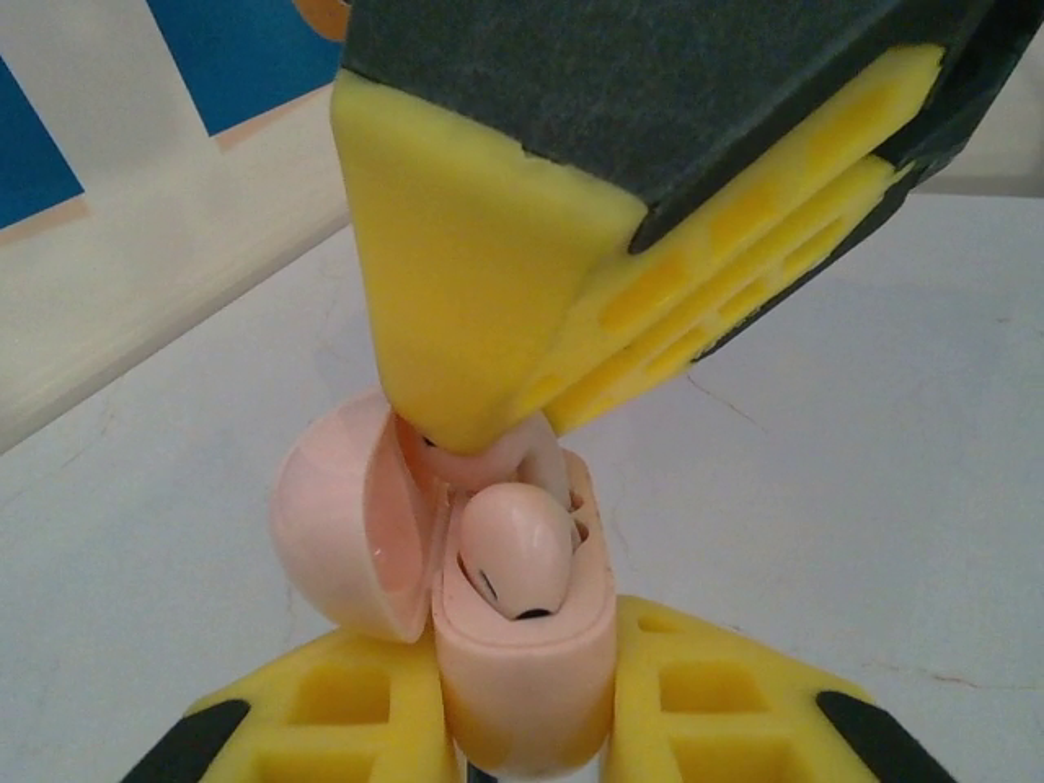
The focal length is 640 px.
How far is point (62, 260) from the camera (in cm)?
50.5
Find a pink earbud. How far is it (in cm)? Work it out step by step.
Pixel: (516, 530)
Edge pixels: (512, 619), (520, 484)
Size in pixels = sqrt((520 - 512)^2 + (619 - 484)^2) = 135 px
True size: about 1.4 cm
Depth = focal length * true size / size in pixels = 640 * 1.4 / 135 = 6.6 cm
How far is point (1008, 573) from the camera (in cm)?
26.0
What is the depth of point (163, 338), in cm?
58.2
